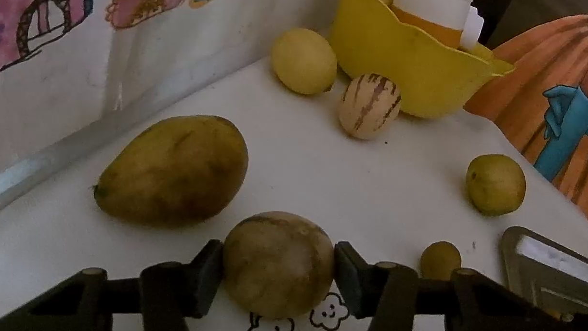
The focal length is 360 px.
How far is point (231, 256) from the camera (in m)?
0.14
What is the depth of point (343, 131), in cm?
29.5
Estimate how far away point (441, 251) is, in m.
0.20
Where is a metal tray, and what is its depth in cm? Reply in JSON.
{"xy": [559, 278], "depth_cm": 24.7}
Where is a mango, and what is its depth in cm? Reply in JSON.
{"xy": [173, 169], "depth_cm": 14.4}
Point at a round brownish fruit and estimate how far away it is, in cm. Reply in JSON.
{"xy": [278, 271], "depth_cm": 13.8}
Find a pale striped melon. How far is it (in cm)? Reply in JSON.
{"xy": [369, 111], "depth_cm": 26.8}
